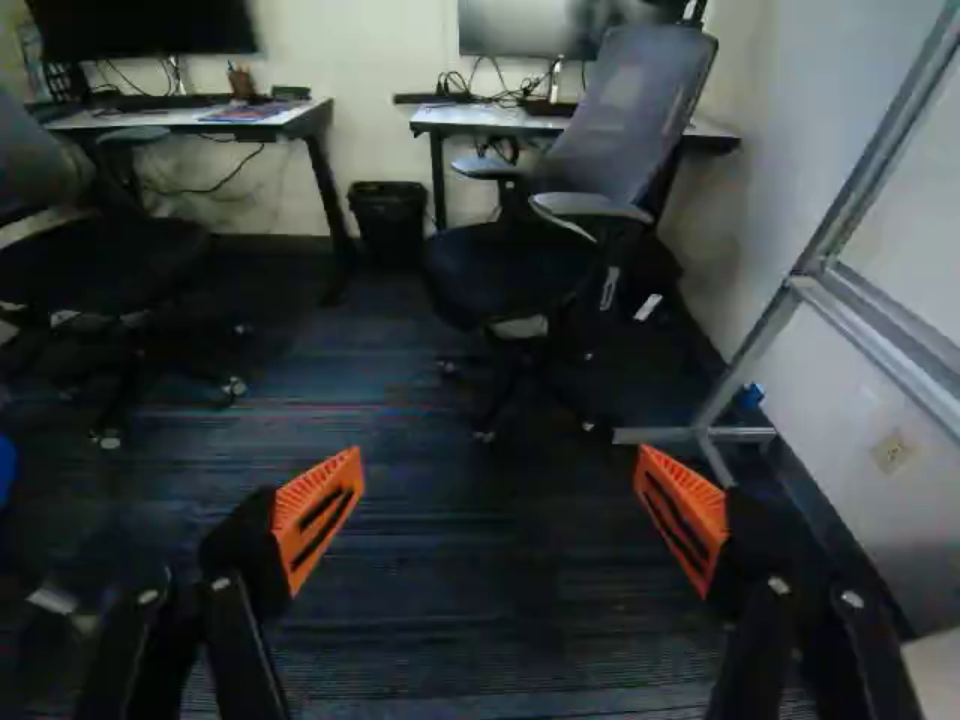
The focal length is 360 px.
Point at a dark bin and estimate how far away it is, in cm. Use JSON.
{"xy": [390, 224], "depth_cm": 181.5}
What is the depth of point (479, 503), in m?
1.051
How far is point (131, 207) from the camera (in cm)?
113.8
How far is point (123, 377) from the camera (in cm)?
122.7
